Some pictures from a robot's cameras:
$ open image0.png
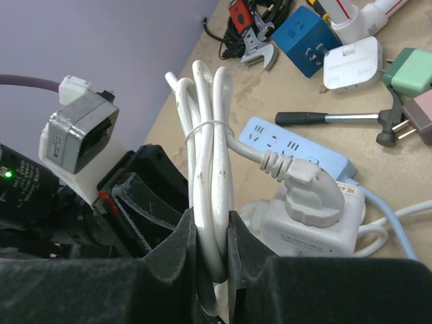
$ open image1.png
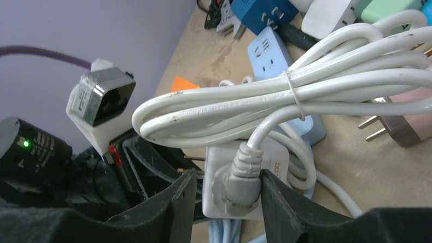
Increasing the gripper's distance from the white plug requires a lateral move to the left.
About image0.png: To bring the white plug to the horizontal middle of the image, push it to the left.
